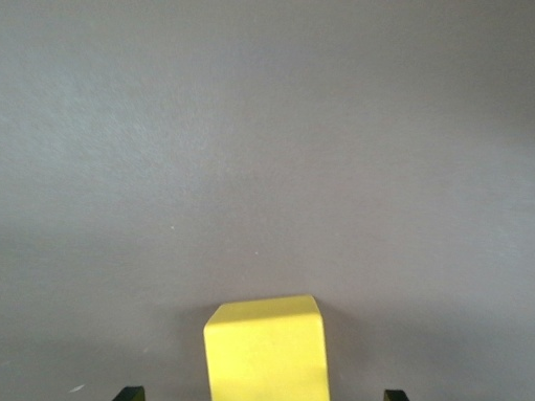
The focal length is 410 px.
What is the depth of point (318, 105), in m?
0.21
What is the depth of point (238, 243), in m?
0.21
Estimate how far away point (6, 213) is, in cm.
20.8
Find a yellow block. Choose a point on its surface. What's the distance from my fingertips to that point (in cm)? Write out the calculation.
Where the fingertips would meet: pixel (268, 400), depth ≈ 16.4 cm
Yellow block: pixel (265, 344), depth ≈ 17.0 cm
Forward = object depth − fingertip depth = 17.0 − 16.4 = 0.6 cm
Right of the fingertips ≈ -0.2 cm
Down from the fingertips ≈ -2.1 cm
Straight-line distance = √(forward² + right² + down²) = √(0.6² + (-0.2)² + (-2.1)²) = 2.2 cm
